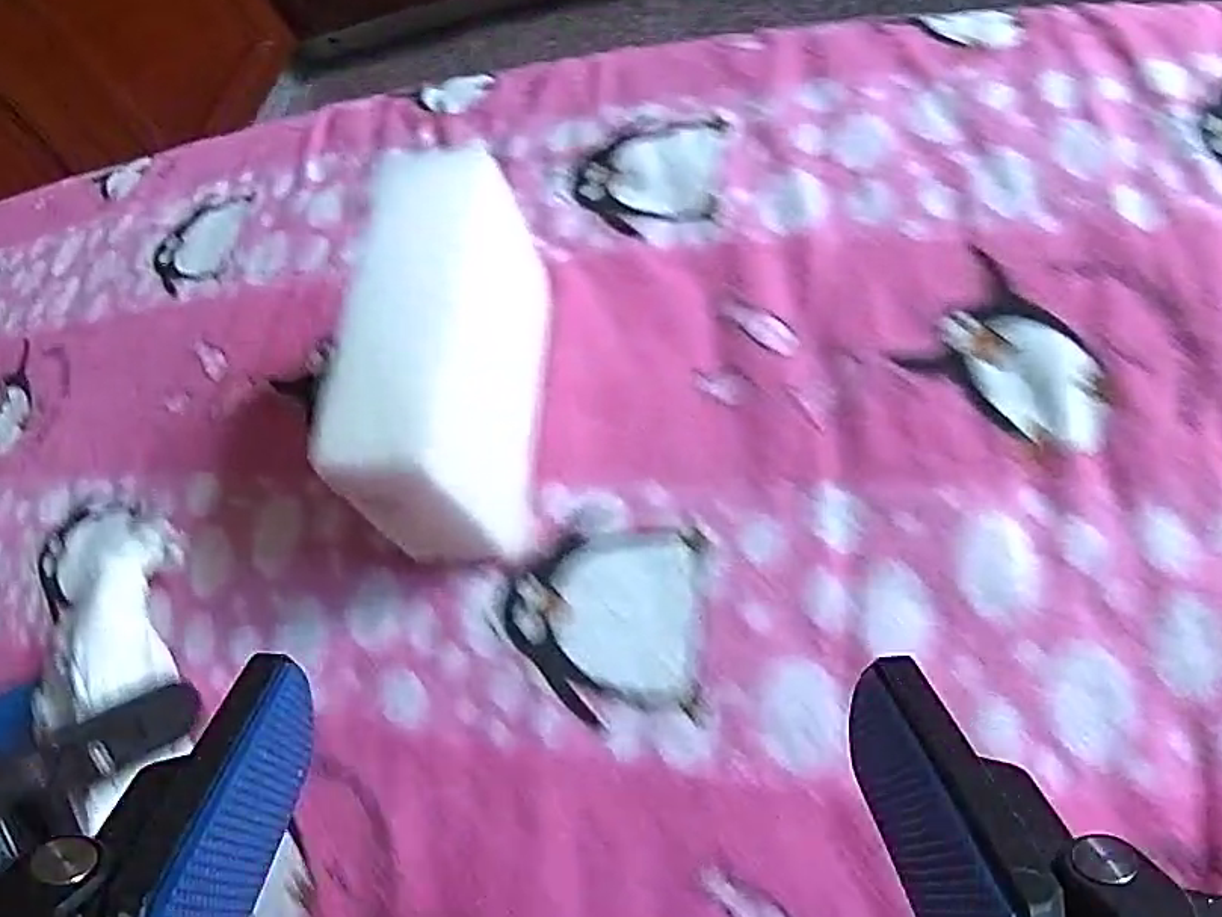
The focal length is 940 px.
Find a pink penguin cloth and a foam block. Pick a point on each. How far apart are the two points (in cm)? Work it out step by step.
Pink penguin cloth: pixel (1201, 379), depth ≈ 17.6 cm
Foam block: pixel (428, 407), depth ≈ 18.7 cm
Gap in the image plane ≈ 17.1 cm
Depth gap = 18.7 − 17.6 = 1.1 cm
Distance = √(gap in the image plane² + depth gap²) = √(17.1² + 1.1²) = 17.1 cm
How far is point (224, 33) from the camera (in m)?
1.188
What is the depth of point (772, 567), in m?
0.199
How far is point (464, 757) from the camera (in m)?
0.205
